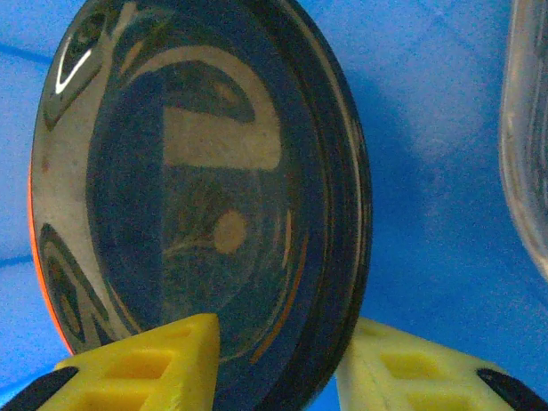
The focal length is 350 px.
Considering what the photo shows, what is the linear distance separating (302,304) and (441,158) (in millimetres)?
65

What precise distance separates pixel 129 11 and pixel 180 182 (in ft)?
0.191

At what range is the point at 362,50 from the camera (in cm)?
11.8

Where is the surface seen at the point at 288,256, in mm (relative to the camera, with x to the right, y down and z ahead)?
(4, 14, 95)

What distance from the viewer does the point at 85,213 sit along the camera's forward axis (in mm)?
144

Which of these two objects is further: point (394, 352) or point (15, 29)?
point (15, 29)

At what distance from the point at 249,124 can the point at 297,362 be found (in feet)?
0.215

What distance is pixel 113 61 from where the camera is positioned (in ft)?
0.409

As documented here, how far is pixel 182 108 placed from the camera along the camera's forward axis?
11.6cm

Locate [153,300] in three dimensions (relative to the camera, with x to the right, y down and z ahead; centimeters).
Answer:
(-4.5, 3.5, 13.0)

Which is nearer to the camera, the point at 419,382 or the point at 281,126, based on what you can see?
the point at 419,382

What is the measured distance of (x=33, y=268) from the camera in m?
0.163

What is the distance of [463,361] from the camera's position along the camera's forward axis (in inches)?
2.60

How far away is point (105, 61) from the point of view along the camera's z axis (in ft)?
0.413

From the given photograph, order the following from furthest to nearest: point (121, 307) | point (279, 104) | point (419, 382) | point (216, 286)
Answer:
point (121, 307) > point (216, 286) > point (279, 104) > point (419, 382)

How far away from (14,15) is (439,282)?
199 millimetres

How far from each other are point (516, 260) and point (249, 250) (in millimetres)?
79

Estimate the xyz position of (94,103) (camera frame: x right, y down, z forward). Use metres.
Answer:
(-0.069, -0.039, 0.134)

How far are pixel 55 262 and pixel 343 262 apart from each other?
0.427 feet

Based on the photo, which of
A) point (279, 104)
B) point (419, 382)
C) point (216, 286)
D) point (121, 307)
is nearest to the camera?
point (419, 382)

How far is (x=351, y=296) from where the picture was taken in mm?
75

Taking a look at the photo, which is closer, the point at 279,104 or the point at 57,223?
the point at 279,104

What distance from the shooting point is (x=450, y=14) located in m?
0.105
